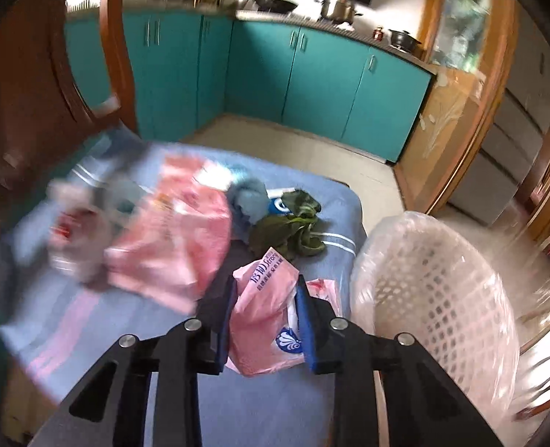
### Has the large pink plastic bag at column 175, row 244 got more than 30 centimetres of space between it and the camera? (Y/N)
N.

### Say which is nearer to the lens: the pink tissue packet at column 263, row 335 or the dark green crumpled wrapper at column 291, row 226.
pink tissue packet

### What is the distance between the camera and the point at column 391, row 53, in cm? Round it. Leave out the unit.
89

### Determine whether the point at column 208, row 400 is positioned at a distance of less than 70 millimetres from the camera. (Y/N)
N.

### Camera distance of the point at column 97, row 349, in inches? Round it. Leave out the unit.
5

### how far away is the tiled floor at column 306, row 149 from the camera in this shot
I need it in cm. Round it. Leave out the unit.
133

